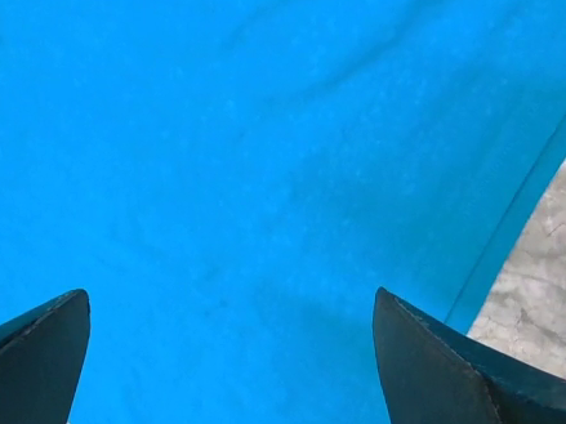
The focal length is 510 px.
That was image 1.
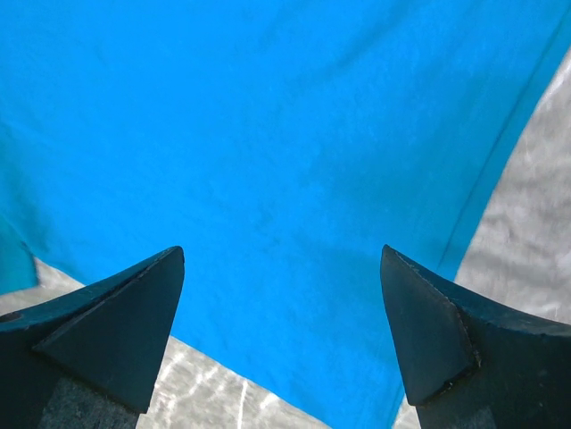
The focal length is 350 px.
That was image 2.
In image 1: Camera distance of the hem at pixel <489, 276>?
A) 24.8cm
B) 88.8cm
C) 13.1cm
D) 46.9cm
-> A
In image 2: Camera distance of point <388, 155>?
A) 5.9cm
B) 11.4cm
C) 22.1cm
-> C
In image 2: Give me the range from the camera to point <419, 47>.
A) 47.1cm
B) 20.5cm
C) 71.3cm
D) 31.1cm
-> B
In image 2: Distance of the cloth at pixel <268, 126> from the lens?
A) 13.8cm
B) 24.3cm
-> B
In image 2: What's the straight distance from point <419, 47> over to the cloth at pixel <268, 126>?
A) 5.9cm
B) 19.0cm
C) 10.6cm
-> C
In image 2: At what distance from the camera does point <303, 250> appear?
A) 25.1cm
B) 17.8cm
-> A
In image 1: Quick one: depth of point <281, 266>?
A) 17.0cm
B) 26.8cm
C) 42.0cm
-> B
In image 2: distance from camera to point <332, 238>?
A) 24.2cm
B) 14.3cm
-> A
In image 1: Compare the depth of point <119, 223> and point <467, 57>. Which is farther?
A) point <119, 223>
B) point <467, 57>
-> A
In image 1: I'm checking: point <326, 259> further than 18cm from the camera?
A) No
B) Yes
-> B
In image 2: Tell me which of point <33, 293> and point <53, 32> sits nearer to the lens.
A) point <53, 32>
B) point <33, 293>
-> A
